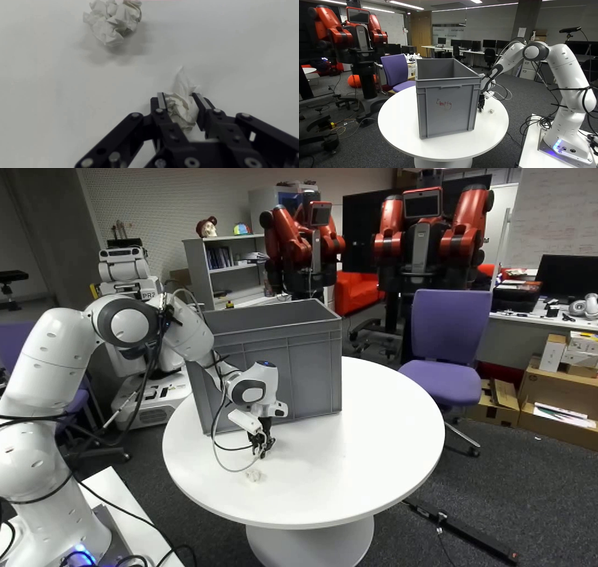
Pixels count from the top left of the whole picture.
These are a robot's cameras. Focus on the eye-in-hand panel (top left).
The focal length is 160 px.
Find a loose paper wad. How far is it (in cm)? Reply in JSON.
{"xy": [113, 23], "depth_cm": 13.2}
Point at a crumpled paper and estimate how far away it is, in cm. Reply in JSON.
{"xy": [183, 111], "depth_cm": 15.0}
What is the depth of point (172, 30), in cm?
16.6
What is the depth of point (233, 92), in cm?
17.6
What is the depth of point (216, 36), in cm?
16.9
